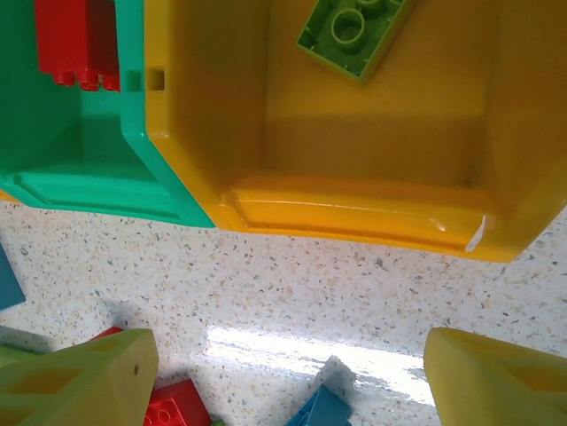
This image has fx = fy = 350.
In this image, the orange bin located at 441,157 sits on the gripper's right.
Pointing the fingers straight at the blue lego located at 323,408 calls for a shift of one inch right and four inches down.
The orange bin located at 441,157 has a depth from the camera of six inches.
Along the gripper's pointing direction, the red lego located at 77,48 lies ahead of the fingertips by five inches.
From the lens, the blue lego located at 323,408 is about seven inches away.
The sideways correction needed to align the end effector with the red lego located at 77,48 is four inches left.
In tool coordinates, the vertical delta from the gripper's pointing axis to the orange bin located at 441,157 is one inch up.
